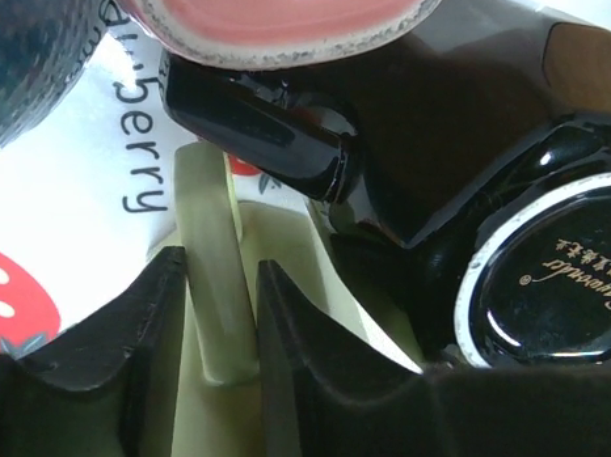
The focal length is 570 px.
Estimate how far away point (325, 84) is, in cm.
12.5
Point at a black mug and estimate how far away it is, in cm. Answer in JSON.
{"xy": [521, 174], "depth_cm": 8.6}
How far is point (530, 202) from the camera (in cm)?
8.5
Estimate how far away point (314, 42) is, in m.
0.08
